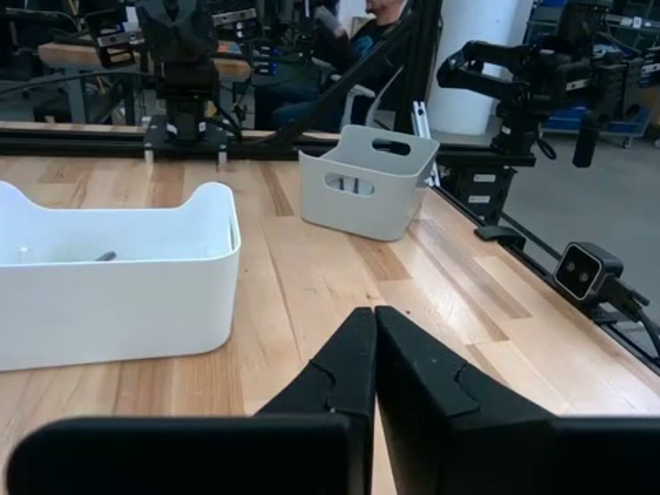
The point at <260, 399>: less than 58cm from camera?
yes
The point at <216, 189>: less than 70cm from camera?
yes
The point at <139, 239>: less than 90cm from camera?
yes
The point at <43, 250>: less than 20cm from camera?
no
The point at <171, 173>: less than 100cm from camera?
yes
The point at <268, 101>: less than 500cm from camera?
yes
depth of the point at <13, 277>
Use centimeters. Reply in plain English.
Maybe 25.1cm.
How long would a straight line from the point at <13, 277> to the point at <260, 399> be in centimeters? Reply in plain English.
Approximately 16.0cm.
